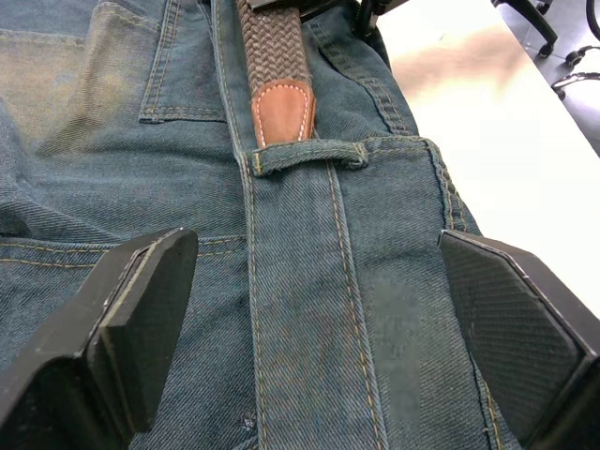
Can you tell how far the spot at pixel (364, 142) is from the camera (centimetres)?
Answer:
14.7
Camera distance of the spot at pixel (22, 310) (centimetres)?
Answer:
12.4
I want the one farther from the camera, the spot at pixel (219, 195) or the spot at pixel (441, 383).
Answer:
spot at pixel (219, 195)
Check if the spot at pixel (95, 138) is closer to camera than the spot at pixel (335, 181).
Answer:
No.
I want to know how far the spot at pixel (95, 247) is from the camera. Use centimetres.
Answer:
13.1
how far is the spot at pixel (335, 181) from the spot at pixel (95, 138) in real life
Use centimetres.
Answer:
11.4
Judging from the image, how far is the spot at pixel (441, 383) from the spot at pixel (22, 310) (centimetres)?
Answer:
13.7
